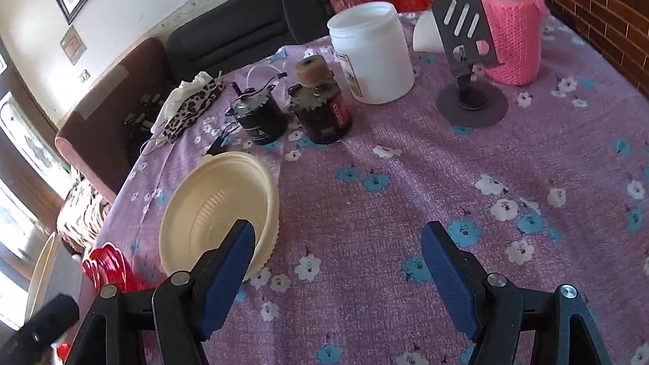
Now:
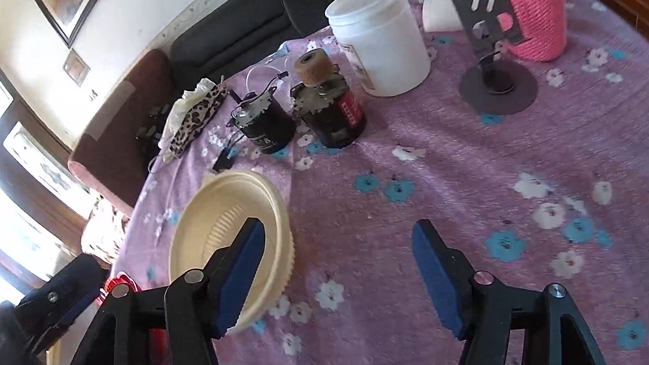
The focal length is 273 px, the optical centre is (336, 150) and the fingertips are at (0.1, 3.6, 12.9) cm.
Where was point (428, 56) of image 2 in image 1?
[413, 73]
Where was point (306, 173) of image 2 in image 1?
[294, 164]
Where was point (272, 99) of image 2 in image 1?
[270, 95]
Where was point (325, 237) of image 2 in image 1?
[307, 217]
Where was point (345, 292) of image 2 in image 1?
[322, 265]
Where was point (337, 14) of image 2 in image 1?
[337, 27]
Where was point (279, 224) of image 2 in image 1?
[269, 203]
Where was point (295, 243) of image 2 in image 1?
[281, 222]
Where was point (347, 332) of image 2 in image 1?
[321, 302]
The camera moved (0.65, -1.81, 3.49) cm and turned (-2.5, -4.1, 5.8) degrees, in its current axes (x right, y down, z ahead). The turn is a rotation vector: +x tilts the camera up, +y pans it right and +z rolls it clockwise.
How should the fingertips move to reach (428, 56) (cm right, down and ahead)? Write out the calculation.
Match in image 1: (413, 73)
Lens distortion: small
Corrected for the turn = (413, 73) rotated by (2.5, 4.1, -5.8) degrees = (427, 49)
Shift in y = 49 - 56 = -7 px, too small to triangulate
Estimated depth ~ 28.9 cm
Right of the camera ~ 10.6 cm
Down from the camera ~ -10.8 cm
Offset = (right, down, depth) - fingertips = (10.6, -10.8, 28.9) - (0.1, 3.6, 12.9) = (10.5, -14.4, 16.0) cm
Would closing now pinch that exact spot? no
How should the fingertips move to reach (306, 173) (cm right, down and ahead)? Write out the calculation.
Match in image 1: (294, 164)
Lens distortion: small
Corrected for the turn = (294, 164) rotated by (2.5, 4.1, -5.8) degrees = (315, 155)
Shift in y = 155 - 173 = -18 px
Pixels from centre = 155 - 150 = 5 px
Depth = (focal length * move down - pixels from centre * move ahead) / shift = (273 * (-1.81) - 5 * 3.49) / (-18) = (-494.13 - 17.45) / (-18) = -511.58 / (-18) = 28.4 cm
Right of the camera = (x - centre x) * depth / focal length = (306 - 336) * 28.4 / 273 = -3.1 cm
Down from the camera = (y - centre y) * depth / focal length = (173 - 150) * 28.4 / 273 = 2.4 cm
Offset = (right, down, depth) - fingertips = (-3.1, 2.4, 28.4) - (0.1, 3.6, 12.9) = (-3.2, -1.2, 15.5) cm
Would closing now pinch that exact spot? no
